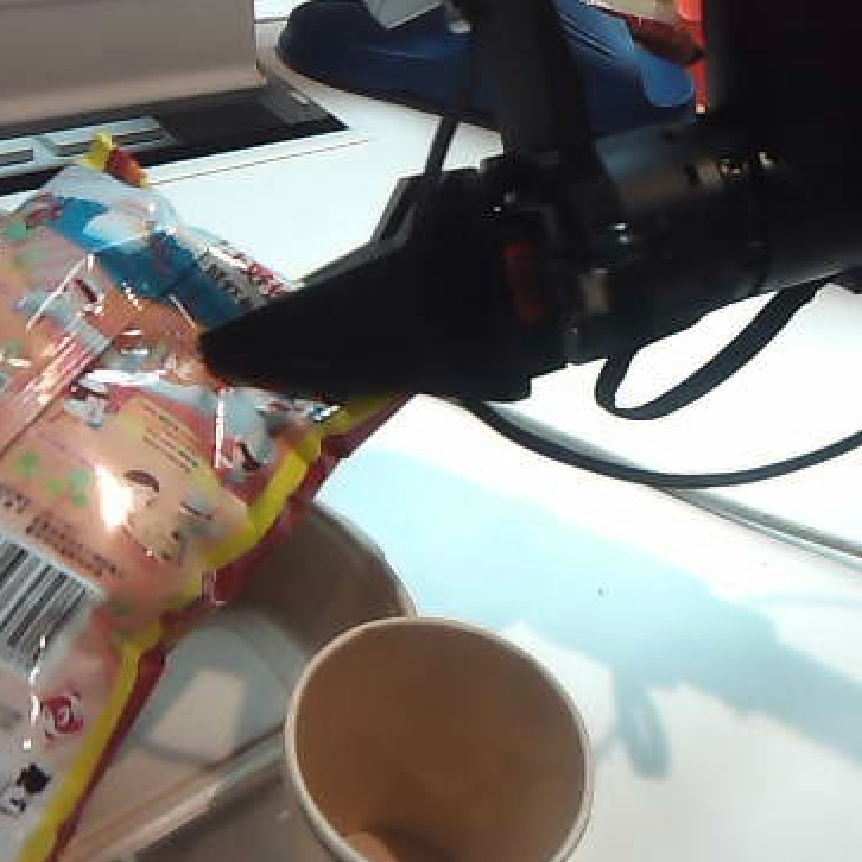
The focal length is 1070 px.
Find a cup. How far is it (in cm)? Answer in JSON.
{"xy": [438, 749], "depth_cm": 30.5}
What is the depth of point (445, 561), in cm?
43.6
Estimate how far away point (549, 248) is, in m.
0.27
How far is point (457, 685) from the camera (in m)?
0.29
